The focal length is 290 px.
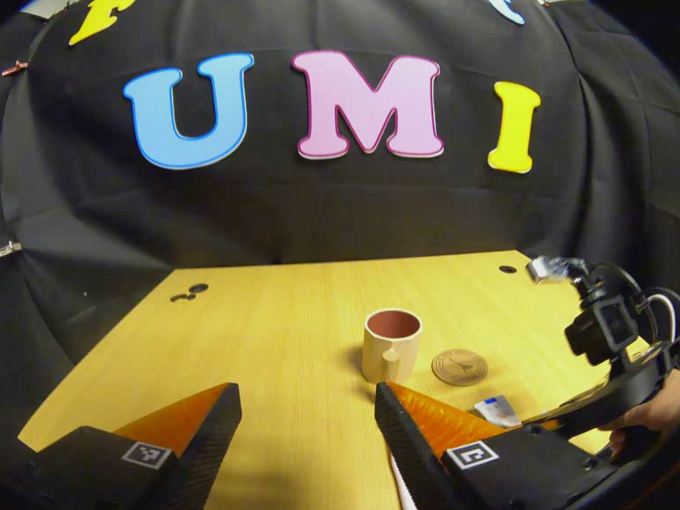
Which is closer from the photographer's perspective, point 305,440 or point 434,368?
point 305,440

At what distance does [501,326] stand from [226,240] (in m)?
0.67

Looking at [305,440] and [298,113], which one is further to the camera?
[298,113]

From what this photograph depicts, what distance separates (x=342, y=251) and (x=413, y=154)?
33.5cm

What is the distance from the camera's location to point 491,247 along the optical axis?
787 millimetres

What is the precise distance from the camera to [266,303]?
0.57 m

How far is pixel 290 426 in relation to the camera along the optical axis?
0.933 feet

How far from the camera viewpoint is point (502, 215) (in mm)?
730

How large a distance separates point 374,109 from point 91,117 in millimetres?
713

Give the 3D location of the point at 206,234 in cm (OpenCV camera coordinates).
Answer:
(-34.2, -6.1, 67.5)

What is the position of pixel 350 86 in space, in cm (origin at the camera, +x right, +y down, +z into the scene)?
(3.5, -42.3, 52.9)

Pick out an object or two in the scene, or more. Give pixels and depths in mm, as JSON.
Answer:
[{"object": "desktop", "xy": [275, 334], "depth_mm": 467}, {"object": "cup", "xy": [391, 343], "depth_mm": 318}]

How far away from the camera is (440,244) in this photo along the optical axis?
0.76 meters

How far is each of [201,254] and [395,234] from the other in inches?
20.40

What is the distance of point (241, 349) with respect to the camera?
1.397 feet

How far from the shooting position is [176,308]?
21.07 inches

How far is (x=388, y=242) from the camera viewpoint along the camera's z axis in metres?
0.74
